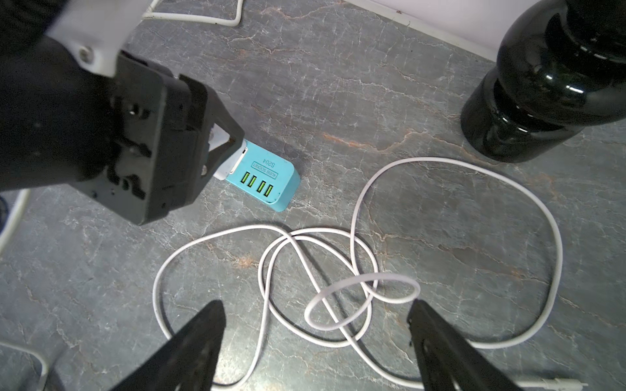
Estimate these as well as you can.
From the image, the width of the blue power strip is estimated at 0.047 m.
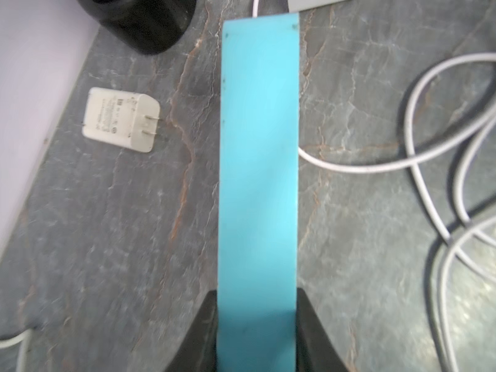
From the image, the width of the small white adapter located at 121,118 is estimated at 0.044 m.
